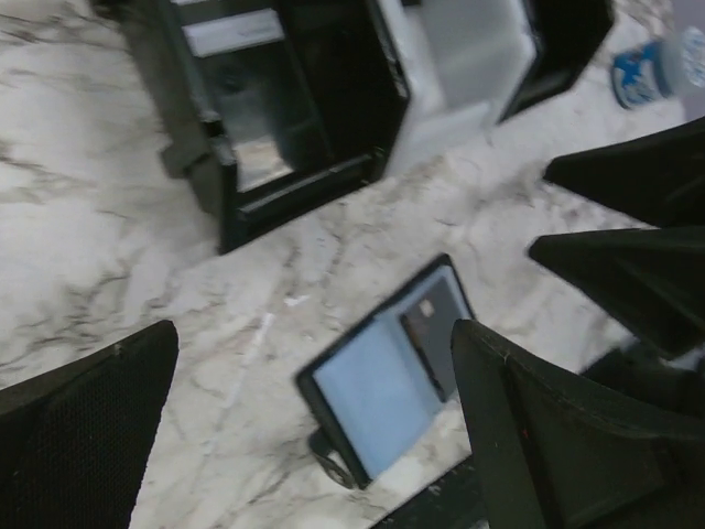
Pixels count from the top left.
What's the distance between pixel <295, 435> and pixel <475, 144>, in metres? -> approximately 0.274 m
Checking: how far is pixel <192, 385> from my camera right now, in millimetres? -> approximately 270 mm
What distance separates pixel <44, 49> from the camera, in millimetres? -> approximately 230 mm
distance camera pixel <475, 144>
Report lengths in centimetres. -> approximately 40.8 cm
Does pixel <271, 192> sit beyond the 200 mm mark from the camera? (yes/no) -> yes
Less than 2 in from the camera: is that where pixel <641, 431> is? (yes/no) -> no
